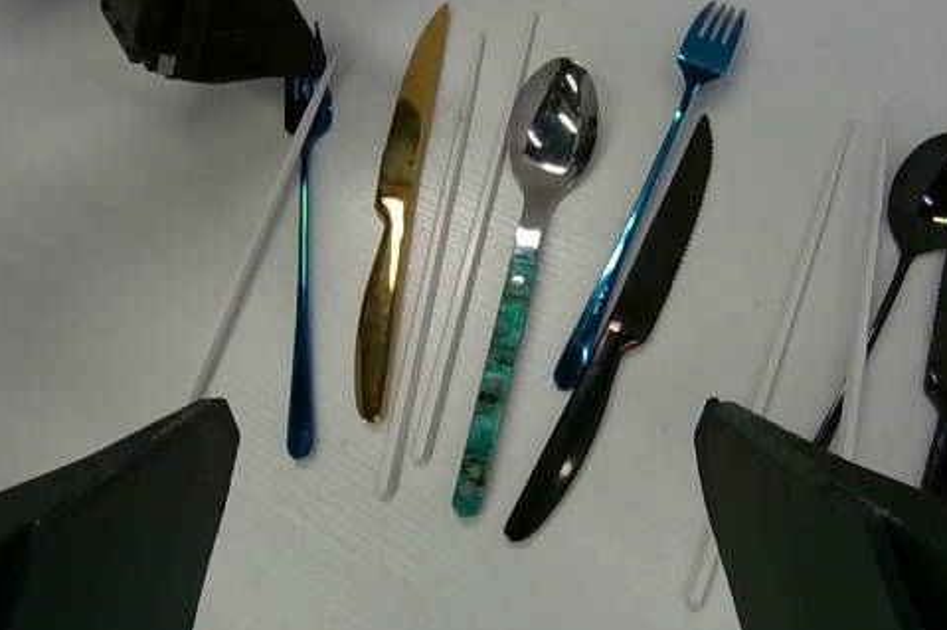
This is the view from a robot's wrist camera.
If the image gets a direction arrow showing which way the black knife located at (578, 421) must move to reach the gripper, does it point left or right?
left
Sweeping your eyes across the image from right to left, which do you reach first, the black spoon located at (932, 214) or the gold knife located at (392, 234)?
the black spoon
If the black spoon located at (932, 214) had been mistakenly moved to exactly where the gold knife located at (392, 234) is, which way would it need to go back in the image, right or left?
right
